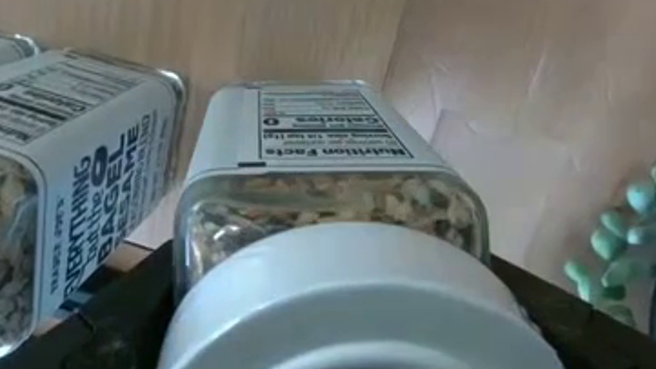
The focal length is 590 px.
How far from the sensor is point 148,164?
0.150 metres

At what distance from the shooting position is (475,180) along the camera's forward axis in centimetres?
21.2

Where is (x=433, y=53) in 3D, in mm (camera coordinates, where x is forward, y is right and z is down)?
(197, 34, -43)

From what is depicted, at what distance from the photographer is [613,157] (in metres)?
0.201

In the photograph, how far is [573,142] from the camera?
0.201m

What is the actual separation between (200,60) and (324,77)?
36mm

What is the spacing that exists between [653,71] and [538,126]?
0.118 ft

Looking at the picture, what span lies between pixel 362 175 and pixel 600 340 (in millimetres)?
33

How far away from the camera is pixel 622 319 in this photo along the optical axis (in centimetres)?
19.5

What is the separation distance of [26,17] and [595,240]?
0.195 m

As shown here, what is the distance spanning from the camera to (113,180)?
133 mm

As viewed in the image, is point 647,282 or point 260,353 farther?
point 647,282

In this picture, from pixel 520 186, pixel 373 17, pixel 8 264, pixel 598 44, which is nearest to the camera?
pixel 8 264

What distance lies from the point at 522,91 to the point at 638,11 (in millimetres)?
39

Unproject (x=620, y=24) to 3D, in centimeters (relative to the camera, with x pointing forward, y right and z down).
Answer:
(18.5, 8.8, -4.9)

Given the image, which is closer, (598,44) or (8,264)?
(8,264)

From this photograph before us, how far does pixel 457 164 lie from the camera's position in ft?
0.692

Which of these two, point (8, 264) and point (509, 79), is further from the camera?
point (509, 79)

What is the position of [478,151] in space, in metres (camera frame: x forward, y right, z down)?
(0.207, 0.051, -0.011)

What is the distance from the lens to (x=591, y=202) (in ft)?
0.681

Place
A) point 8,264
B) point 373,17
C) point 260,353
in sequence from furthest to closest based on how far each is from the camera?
point 373,17
point 8,264
point 260,353

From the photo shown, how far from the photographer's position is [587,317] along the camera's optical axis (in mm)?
76
